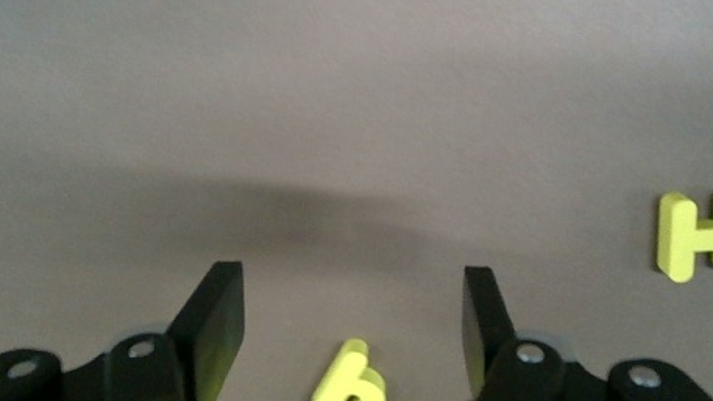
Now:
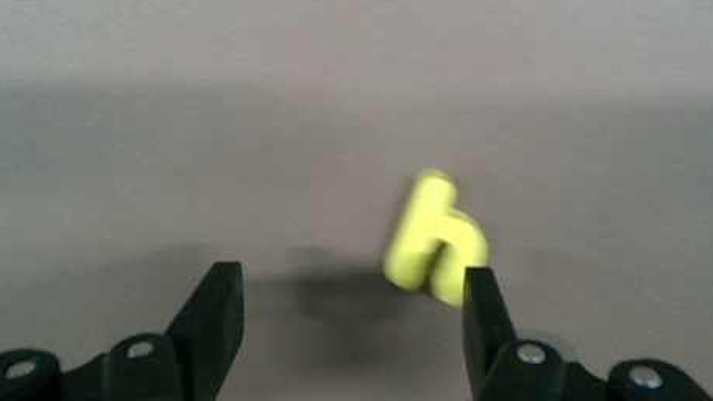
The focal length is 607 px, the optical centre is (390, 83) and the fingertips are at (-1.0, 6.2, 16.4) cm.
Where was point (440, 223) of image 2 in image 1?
[354, 384]
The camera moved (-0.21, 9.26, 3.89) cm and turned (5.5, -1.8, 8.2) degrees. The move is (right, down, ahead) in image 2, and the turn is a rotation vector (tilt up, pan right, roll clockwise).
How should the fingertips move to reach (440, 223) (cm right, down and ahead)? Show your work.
Same point in image 1: (354, 384)
Lens distortion: small
Without the rotation = (354, 384) rotated by (-5.5, 1.8, -8.2) degrees = (422, 461)
Shift in y = 461 - 223 = 238 px
Pixels from centre = 461 - 83 = 378 px
Depth = (focal length * move down - pixels from centre * move ahead) / shift = (607 * 9.26 - 378 * 3.89) / 238 = (5620.82 - 1470.42) / 238 = 4150.4 / 238 = 17.4 cm
Right of the camera = (x - centre x) * depth / focal length = (440 - 390) * 17.4 / 607 = 1.4 cm
Down from the camera = (y - centre y) * depth / focal length = (223 - 83) * 17.4 / 607 = 4.0 cm
From the fingertips = (right, down, depth) - fingertips = (1.4, 4.0, 17.4) - (-1.0, 6.2, 16.4) = (2.4, -2.2, 1.0) cm
Between the fingers? no
